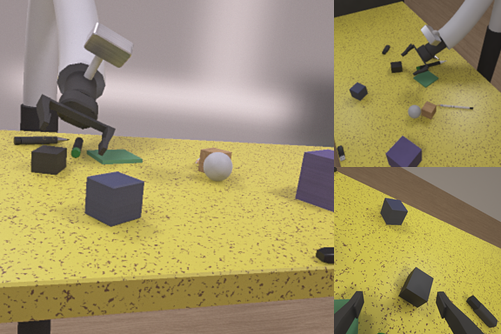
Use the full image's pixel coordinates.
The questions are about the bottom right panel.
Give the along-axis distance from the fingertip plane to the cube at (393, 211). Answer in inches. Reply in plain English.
About 5.8 inches, forward only.

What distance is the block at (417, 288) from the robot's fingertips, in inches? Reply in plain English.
1.4 inches.

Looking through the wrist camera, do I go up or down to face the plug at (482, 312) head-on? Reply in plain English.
Nudge it down.

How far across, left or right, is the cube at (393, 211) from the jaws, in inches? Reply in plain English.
Maybe 0.5 inches left.

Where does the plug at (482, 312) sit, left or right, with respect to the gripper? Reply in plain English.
Pretty sure it's right.

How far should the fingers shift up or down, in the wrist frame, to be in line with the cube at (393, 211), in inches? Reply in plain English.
Go 3.3 inches up.

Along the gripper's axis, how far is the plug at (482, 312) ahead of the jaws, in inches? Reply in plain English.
Still 1.7 inches.

